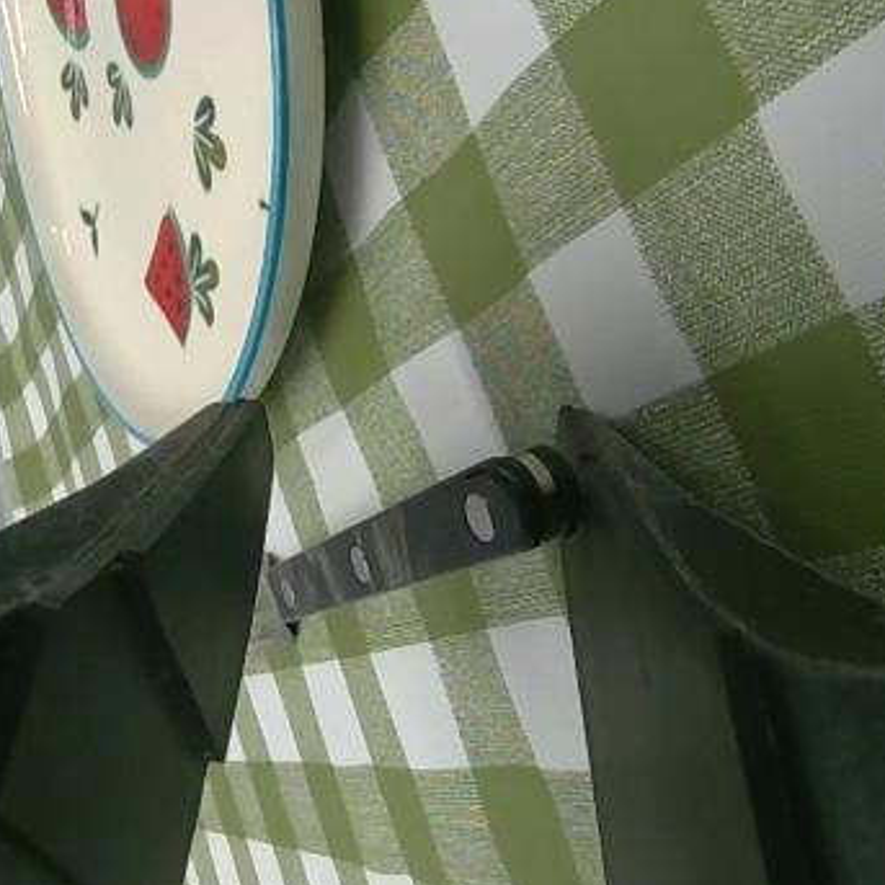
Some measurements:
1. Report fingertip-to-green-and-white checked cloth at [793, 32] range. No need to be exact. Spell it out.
Eight centimetres
